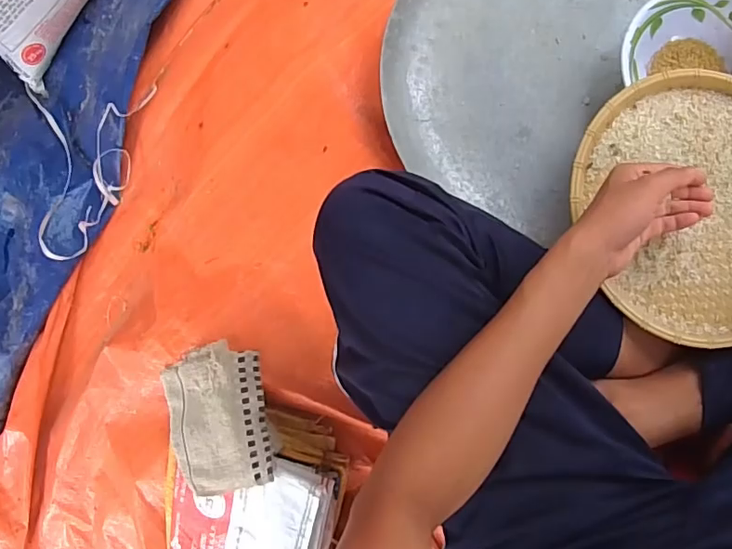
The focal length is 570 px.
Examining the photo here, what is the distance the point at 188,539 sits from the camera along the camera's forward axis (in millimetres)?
684

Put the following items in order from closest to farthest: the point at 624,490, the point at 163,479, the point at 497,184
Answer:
the point at 624,490, the point at 497,184, the point at 163,479

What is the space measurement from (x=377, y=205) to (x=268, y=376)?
0.306 metres

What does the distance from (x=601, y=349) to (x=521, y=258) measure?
0.113 metres

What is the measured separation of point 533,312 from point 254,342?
409 mm

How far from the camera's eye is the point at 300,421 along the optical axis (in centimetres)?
69.6

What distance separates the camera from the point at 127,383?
0.777 meters

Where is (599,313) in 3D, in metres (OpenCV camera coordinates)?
(0.209, 0.035, 0.481)

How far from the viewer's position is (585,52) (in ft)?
1.987

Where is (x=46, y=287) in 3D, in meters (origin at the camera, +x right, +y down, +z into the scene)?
(-0.519, 0.019, 0.823)

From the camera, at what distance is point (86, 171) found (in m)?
0.872

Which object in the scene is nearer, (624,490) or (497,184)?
(624,490)

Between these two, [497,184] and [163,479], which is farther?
[163,479]

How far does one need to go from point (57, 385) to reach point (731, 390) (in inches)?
38.07

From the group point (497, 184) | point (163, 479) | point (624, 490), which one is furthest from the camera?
point (163, 479)

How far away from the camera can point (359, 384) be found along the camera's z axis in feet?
1.561

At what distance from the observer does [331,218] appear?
19.46 inches

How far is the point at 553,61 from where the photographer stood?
0.615 metres

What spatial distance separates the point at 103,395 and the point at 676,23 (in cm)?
91.3

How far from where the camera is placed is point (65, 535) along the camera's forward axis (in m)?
0.834

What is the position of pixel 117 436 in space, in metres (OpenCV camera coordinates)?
(-0.381, 0.241, 0.785)

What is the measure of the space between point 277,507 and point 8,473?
1.867ft
